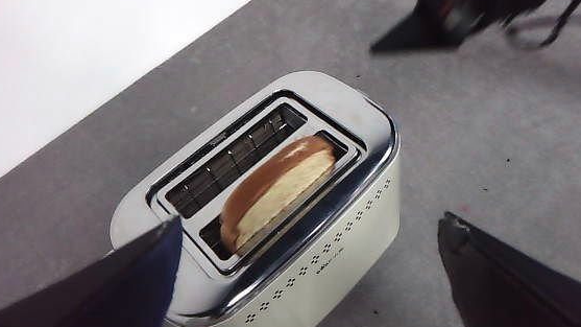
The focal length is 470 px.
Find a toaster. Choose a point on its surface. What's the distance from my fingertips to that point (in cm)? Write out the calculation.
Where the fingertips would meet: pixel (311, 230), depth ≈ 13.3 cm
Toaster: pixel (314, 271), depth ≈ 39.8 cm
Ahead = object depth − fingertip depth = 39.8 − 13.3 = 26.5 cm
Right of the fingertips ≈ 0.3 cm
Down from the fingertips ≈ 8.8 cm
Total distance = √(ahead² + right² + down²) = √(26.5² + 0.3² + 8.8²) = 27.9 cm
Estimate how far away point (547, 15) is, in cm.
73.9
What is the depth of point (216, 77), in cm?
75.6
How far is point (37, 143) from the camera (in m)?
0.712
